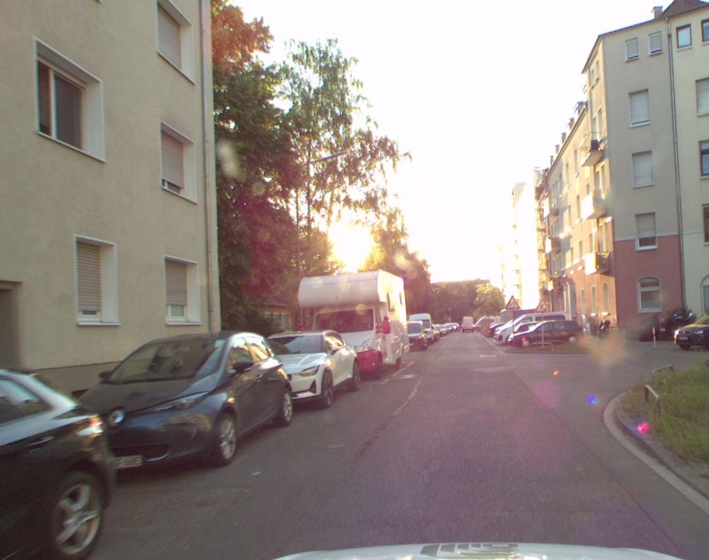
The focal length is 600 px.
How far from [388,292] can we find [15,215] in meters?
10.6

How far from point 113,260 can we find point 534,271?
5224 centimetres

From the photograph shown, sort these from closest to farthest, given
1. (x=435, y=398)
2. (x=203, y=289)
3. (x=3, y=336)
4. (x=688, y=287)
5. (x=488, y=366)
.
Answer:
(x=3, y=336) → (x=435, y=398) → (x=203, y=289) → (x=488, y=366) → (x=688, y=287)

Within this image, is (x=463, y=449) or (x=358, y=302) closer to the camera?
(x=463, y=449)

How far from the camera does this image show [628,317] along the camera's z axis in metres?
31.6

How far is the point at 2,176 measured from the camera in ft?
33.4

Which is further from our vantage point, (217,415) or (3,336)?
(3,336)

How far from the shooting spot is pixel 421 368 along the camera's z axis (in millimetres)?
20415

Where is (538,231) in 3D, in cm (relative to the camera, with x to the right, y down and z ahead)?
(1885, -487, 5820)

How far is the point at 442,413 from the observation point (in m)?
9.95

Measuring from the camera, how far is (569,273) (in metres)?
47.8

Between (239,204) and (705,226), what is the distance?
28.5 metres

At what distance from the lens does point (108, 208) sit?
12802 millimetres

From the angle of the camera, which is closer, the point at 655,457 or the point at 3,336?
the point at 655,457

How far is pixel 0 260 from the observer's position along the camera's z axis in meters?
10.0

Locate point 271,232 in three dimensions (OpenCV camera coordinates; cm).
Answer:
(-300, -180, 2452)

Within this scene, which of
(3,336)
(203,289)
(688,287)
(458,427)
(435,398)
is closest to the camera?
(458,427)

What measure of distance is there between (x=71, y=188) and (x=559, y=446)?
9.57m

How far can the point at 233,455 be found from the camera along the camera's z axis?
7.30 meters

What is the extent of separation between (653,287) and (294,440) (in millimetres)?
33743

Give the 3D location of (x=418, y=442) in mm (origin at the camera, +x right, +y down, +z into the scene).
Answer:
(872, 2090, 7613)

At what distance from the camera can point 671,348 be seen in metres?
24.1

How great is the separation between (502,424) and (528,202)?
5841 centimetres
